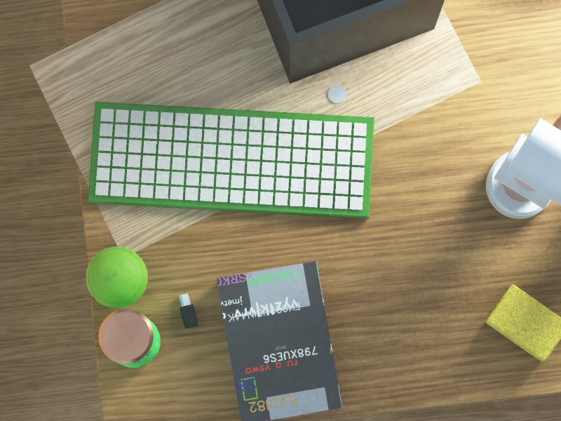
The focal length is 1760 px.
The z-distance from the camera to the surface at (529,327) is 219 cm.
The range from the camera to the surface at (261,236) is 224 cm.
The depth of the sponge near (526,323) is 219 cm.
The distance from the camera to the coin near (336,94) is 226 cm.
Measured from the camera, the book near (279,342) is 218 cm away.
